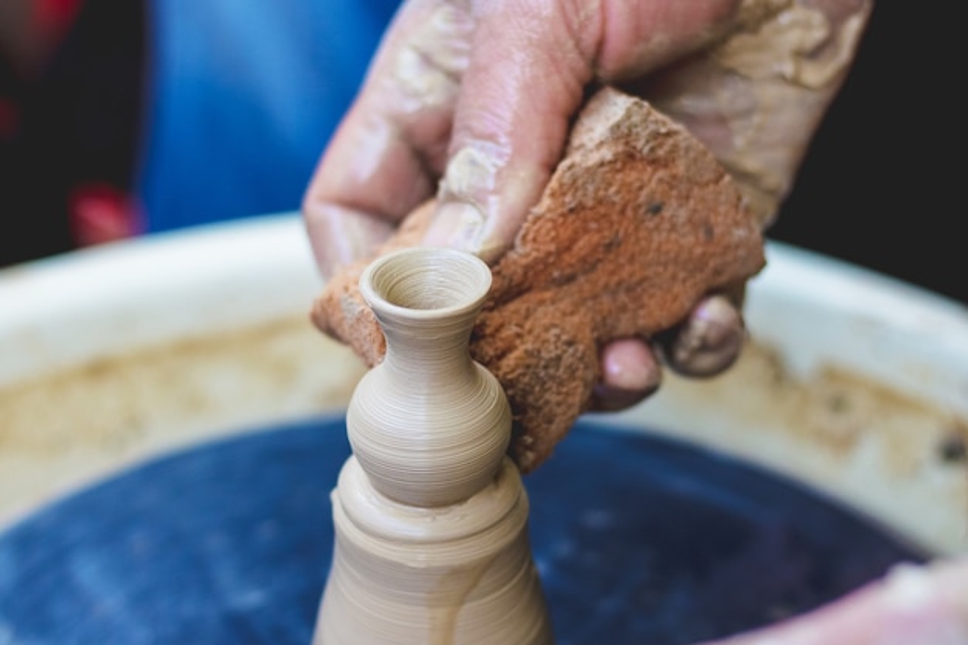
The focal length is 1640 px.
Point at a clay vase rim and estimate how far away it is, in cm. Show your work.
Pixel: (418, 271)
Endpoints: (359, 285), (492, 279)
Size in pixels = sqrt((492 - 359)^2 + (285 - 279)^2) = 133 px
Actual size ≈ 3.9 cm
Distance from the camera = focal length * actual size / size in pixels = 1640 * 3.9 / 133 = 48.1 cm
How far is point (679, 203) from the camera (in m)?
0.541
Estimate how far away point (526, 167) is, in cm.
52.6
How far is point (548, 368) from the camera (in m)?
0.524
